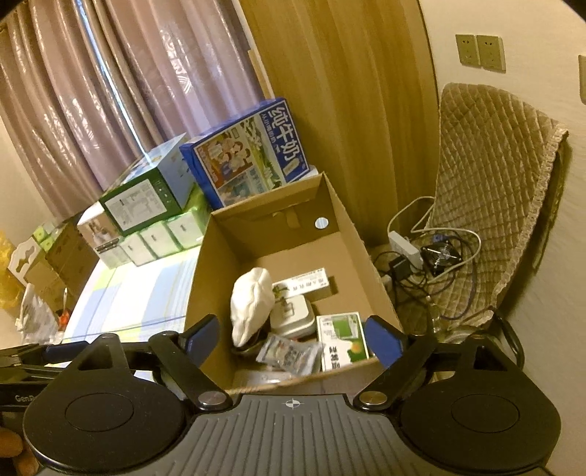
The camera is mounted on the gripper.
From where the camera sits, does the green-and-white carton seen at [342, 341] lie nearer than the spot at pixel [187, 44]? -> Yep
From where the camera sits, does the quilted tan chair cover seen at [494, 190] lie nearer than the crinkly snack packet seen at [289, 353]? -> Nope
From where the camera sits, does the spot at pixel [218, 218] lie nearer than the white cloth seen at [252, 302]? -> Nope
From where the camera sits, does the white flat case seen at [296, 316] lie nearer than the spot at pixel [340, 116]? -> Yep
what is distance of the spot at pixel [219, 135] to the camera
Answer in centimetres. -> It's roughly 54.7 cm from the lens.
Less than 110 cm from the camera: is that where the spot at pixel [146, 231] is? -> Yep
